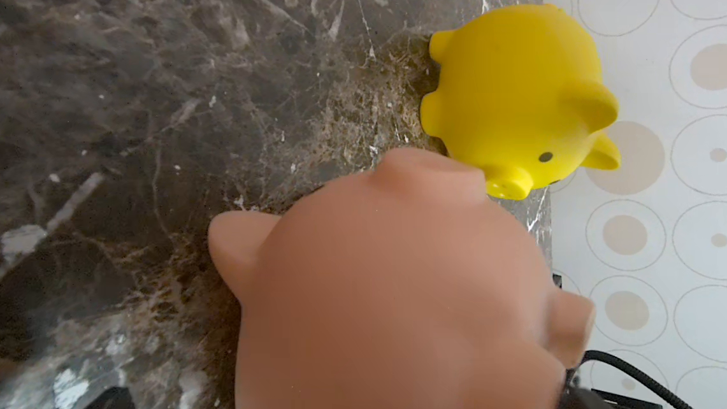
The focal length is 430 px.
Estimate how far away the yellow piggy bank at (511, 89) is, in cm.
25.3
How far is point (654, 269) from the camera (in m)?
0.65
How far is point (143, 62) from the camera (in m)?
0.13
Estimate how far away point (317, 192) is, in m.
0.13
